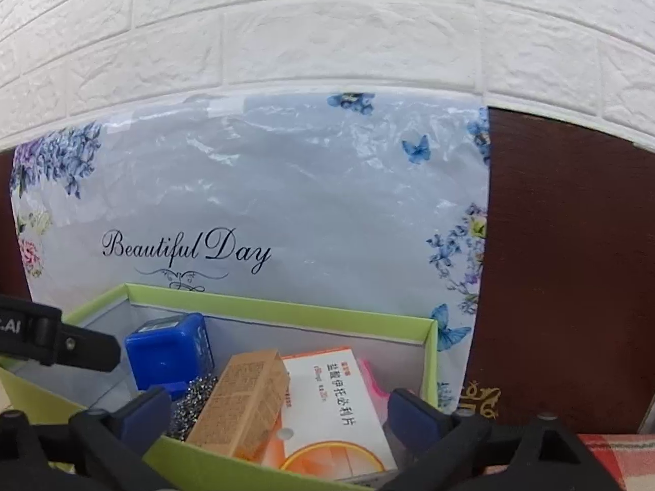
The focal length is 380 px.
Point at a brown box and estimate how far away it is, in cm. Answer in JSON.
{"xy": [235, 423], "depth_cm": 17.2}
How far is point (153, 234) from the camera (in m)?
0.31
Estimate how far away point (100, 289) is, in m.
0.35
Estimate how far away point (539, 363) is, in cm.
23.6
